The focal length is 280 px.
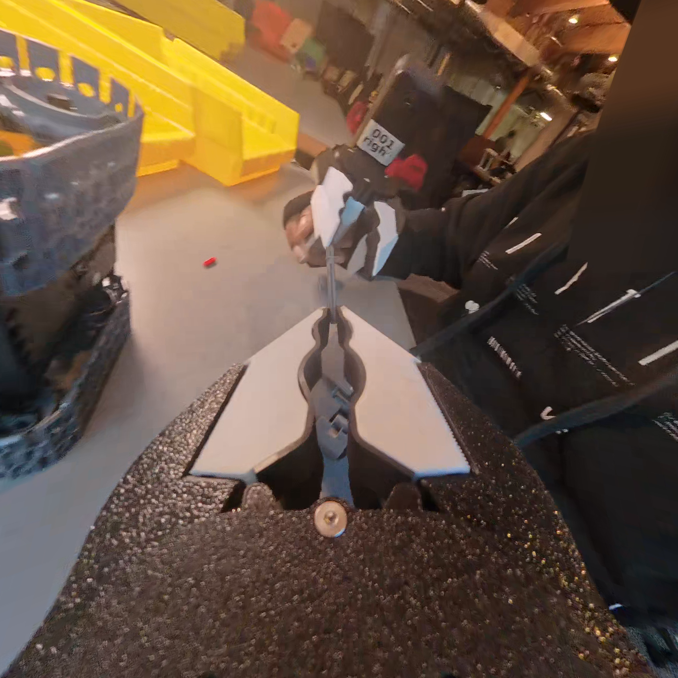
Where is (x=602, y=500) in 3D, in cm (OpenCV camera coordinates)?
(18.7, 11.5, 20.1)

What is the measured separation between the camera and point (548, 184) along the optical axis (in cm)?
33.7

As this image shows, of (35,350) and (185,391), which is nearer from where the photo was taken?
(35,350)

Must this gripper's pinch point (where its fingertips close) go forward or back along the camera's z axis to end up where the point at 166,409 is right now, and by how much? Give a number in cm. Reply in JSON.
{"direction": "forward", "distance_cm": 3.5}

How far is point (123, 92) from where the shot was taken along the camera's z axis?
13.0cm

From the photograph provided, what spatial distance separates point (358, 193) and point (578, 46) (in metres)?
7.062

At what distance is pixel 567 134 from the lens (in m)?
4.626

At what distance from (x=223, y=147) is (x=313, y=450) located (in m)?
0.466

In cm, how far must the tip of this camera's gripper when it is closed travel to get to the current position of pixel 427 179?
128.6

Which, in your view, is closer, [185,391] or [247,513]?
[247,513]

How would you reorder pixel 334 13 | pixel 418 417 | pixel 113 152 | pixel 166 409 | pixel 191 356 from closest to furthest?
pixel 418 417 < pixel 113 152 < pixel 166 409 < pixel 191 356 < pixel 334 13

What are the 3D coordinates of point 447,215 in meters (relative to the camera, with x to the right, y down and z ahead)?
(0.176, -0.199, 0.458)

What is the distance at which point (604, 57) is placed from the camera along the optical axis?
4486 mm

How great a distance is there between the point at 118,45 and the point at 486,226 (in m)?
0.517

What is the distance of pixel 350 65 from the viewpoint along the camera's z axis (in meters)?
3.739

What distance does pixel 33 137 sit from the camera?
10.9 centimetres

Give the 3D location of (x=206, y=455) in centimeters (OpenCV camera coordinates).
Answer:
(-3.1, 2.7, 6.7)

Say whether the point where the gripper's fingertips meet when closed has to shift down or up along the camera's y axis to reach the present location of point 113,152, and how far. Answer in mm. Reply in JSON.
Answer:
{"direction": "up", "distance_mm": 56}

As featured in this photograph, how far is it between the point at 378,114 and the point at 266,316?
21.0cm

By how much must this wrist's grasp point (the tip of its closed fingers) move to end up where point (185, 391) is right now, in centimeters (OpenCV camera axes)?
(-10.9, 5.2, 4.9)

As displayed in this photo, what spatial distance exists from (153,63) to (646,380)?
1.945 ft

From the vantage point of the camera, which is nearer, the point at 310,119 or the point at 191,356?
the point at 191,356

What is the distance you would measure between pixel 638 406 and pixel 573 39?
23.643 ft

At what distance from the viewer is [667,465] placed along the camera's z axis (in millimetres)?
185

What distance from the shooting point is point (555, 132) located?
4766 mm

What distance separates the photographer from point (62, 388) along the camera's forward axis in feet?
0.462

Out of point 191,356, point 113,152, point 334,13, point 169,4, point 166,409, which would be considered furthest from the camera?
point 334,13
